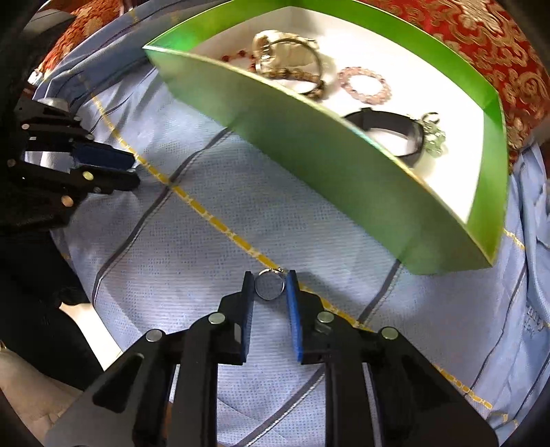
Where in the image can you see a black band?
(396, 128)

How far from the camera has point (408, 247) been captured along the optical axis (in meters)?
0.103

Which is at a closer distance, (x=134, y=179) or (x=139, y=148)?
(x=134, y=179)

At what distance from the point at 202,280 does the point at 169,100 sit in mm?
182

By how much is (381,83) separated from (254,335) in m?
0.253

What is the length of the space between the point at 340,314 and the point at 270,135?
11.9 cm

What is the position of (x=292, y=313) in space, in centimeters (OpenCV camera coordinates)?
(0.9, 3.9, 8.6)

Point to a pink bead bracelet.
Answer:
(364, 84)

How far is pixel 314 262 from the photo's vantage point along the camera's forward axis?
5.11 inches

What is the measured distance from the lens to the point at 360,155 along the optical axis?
3.11 inches

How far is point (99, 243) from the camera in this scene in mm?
135

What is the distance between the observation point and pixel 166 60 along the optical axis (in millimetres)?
110

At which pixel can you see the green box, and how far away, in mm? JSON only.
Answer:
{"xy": [326, 148], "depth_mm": 93}

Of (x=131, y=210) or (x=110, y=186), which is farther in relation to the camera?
(x=131, y=210)

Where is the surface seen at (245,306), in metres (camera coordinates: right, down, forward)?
(-0.011, 0.035, 0.085)

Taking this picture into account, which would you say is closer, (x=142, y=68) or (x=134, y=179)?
(x=134, y=179)

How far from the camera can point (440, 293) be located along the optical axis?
11.5 cm

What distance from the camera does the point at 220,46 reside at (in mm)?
165

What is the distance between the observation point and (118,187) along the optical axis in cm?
12.8

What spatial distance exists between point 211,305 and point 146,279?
53mm
